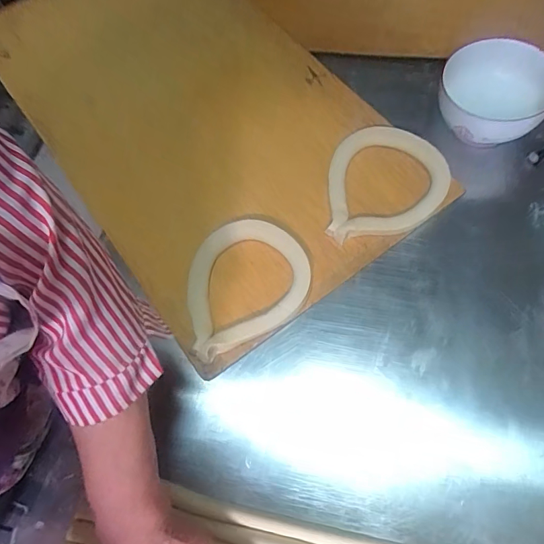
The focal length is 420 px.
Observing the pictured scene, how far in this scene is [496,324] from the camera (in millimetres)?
462

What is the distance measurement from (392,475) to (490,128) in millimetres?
434

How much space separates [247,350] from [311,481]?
0.15 metres

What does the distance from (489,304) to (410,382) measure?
13.2 cm

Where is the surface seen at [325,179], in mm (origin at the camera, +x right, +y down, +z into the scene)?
(73, -122, 573)

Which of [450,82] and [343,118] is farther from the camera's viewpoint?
[343,118]

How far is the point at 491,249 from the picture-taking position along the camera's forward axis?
50.5 cm

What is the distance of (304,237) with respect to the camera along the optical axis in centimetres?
52.4

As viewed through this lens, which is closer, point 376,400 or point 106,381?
point 106,381

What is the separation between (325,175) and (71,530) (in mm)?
494

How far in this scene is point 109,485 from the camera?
0.31m

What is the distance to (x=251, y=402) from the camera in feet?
1.51

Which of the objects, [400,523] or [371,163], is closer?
[400,523]

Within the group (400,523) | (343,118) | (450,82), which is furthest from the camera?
(343,118)

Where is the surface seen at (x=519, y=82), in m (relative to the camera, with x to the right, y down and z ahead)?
(0.321, -0.243, 0.555)

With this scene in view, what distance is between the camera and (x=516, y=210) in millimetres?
529

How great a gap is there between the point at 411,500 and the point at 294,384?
16.4 centimetres

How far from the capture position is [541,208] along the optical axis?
1.731 ft

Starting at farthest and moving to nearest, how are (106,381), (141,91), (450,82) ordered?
(141,91)
(450,82)
(106,381)

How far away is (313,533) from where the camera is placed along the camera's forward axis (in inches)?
14.82

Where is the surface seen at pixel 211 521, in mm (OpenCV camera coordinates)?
(-57, 237, 386)

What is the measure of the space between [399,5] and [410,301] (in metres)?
0.65

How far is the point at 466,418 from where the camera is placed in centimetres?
42.6
